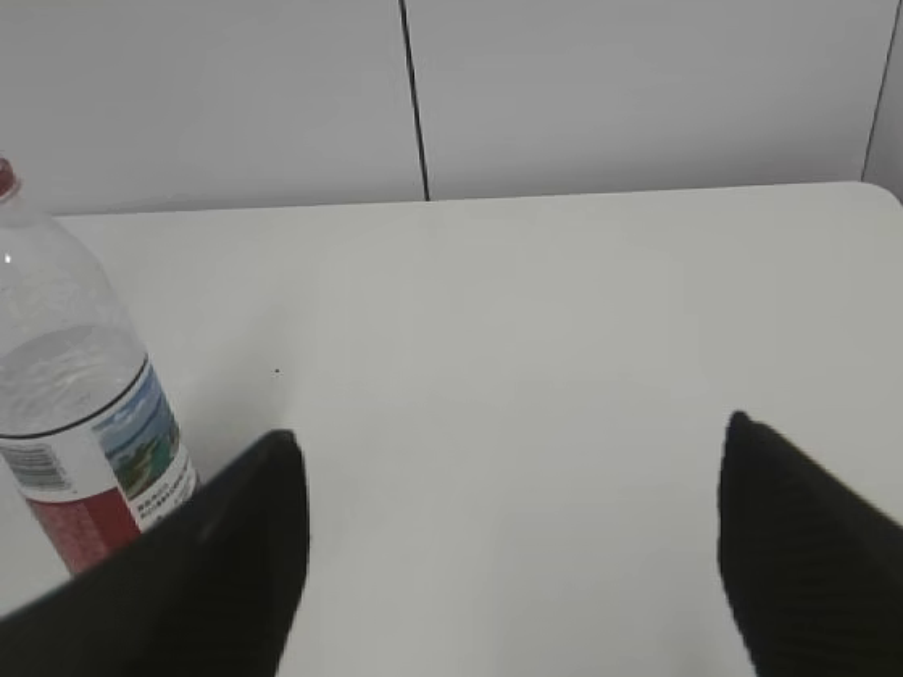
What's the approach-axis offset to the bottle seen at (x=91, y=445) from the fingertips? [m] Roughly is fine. 0.16 meters
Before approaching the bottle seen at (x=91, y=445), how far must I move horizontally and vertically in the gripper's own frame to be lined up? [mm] 156 millimeters left, 97 millimeters down
